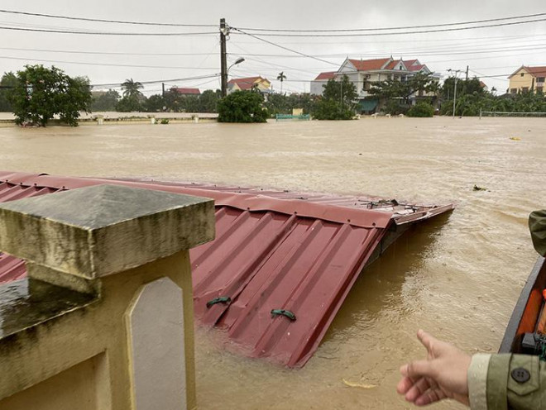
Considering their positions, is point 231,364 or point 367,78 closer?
point 231,364

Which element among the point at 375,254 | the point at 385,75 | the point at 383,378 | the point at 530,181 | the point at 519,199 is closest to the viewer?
the point at 383,378

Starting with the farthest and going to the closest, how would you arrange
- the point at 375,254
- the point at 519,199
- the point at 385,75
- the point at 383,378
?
the point at 385,75
the point at 519,199
the point at 375,254
the point at 383,378

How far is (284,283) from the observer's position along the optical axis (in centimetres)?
388

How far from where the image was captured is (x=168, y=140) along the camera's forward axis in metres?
23.9

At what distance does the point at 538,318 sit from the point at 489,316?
0.68 metres

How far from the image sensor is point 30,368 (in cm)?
152

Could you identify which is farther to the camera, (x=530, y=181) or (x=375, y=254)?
(x=530, y=181)

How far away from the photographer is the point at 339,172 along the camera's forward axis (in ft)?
41.5

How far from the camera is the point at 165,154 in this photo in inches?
683

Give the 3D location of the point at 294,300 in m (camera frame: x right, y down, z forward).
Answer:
(0.17, 0.75, 3.67)

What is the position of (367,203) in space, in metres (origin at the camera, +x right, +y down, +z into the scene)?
(1.21, -0.02, 5.91)

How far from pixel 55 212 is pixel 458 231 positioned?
6.03 meters

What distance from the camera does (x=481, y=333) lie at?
12.5 ft

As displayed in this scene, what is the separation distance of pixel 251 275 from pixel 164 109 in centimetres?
6484

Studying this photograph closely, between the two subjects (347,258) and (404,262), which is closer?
(347,258)

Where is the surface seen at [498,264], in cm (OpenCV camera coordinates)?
(263, 70, 542)

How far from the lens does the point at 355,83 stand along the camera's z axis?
70562 millimetres

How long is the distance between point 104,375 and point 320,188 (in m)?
8.69

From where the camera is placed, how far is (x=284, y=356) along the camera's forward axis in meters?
3.28

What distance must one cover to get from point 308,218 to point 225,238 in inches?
33.2

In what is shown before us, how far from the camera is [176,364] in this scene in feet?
7.25

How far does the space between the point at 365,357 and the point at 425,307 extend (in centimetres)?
109
